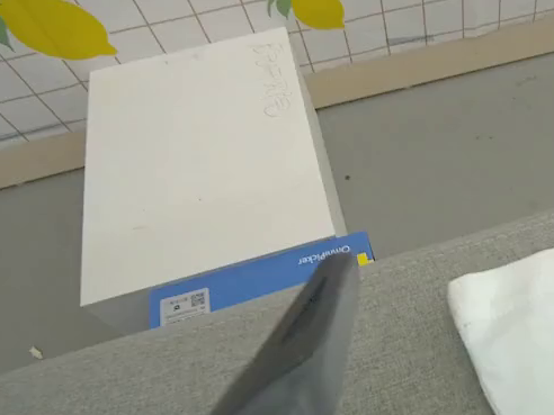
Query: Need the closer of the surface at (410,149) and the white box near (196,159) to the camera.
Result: The white box near (196,159), by the look of it.
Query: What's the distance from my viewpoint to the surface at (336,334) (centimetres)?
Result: Around 9.5 centimetres.
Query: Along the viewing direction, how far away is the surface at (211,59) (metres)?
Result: 0.669 metres.
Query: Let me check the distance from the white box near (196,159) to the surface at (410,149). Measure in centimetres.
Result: roughly 27.5 centimetres
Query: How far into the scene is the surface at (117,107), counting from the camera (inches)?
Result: 26.1 inches.
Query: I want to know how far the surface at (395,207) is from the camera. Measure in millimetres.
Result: Approximately 673 millimetres.
